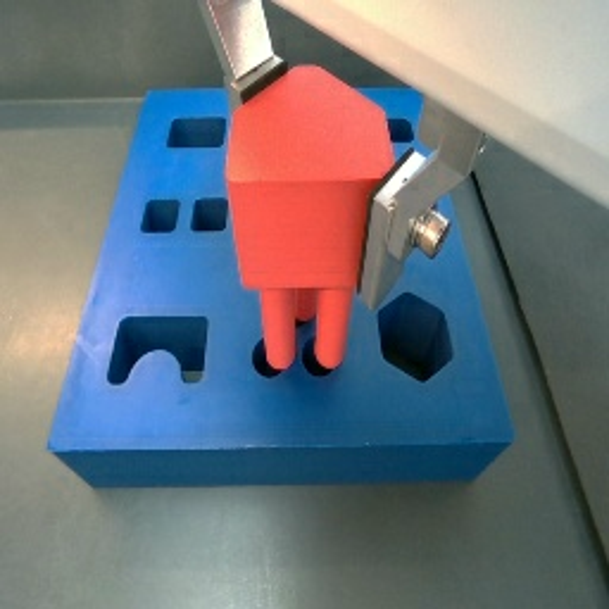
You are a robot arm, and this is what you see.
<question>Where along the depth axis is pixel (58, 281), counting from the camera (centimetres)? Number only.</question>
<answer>28.1</answer>
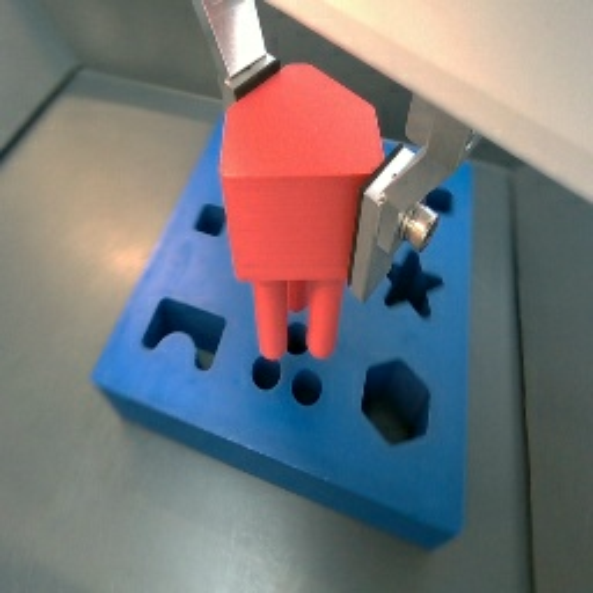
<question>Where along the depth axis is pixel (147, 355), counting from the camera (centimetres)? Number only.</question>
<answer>23.1</answer>
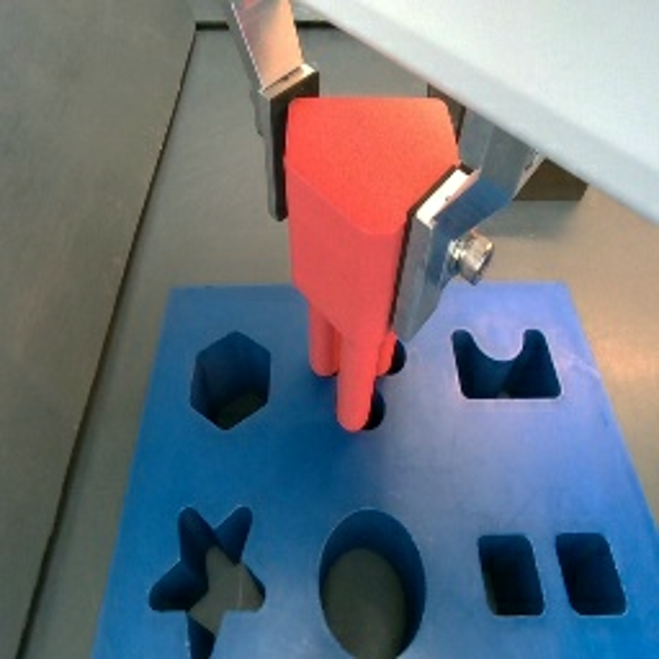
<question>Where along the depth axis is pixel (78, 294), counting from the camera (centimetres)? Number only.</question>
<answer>26.1</answer>
